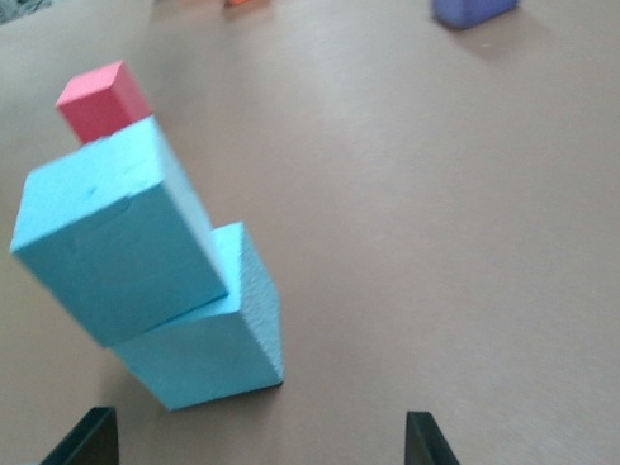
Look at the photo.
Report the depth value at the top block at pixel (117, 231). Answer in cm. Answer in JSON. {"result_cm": 17.6}
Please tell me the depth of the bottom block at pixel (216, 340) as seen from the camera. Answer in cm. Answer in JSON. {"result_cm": 22.0}
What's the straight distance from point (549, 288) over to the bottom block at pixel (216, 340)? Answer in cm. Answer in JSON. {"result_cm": 16.1}
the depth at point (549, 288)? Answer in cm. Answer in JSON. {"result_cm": 23.9}
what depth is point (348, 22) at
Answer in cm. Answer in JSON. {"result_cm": 54.6}
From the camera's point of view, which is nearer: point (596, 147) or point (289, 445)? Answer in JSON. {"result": "point (289, 445)"}
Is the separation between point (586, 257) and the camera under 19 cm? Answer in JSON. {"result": false}
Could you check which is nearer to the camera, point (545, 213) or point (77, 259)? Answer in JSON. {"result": "point (77, 259)"}
